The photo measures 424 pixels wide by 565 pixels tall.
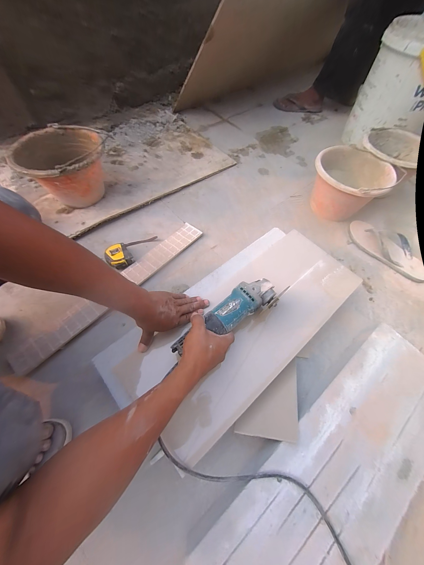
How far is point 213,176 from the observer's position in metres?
0.86

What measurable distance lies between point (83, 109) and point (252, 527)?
1422 millimetres

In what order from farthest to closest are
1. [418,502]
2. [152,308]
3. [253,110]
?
[253,110] → [418,502] → [152,308]

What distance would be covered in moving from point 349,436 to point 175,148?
1.10 meters

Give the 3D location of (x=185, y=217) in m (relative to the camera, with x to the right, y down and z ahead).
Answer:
(-0.094, -0.230, 0.754)

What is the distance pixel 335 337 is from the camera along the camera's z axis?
0.57 metres

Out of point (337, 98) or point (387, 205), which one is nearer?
point (387, 205)

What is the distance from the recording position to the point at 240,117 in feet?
3.68

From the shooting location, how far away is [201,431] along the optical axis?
15.63 inches

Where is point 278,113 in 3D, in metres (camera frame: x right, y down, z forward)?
(0.360, -0.910, 1.145)

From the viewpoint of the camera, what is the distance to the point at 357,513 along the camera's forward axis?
34.9cm

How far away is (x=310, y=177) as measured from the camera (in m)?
0.88

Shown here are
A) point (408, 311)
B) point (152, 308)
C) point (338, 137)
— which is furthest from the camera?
point (338, 137)

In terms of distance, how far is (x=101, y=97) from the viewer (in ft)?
3.14

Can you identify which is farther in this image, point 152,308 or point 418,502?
point 418,502

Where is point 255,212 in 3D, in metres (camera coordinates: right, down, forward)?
(0.162, -0.263, 0.799)

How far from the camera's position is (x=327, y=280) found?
557 millimetres

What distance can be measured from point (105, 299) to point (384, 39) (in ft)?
4.31

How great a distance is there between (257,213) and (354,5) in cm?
97.5

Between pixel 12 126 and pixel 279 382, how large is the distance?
4.222 feet

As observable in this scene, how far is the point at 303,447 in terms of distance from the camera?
392mm

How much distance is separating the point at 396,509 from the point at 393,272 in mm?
583

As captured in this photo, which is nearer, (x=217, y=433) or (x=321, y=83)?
(x=217, y=433)
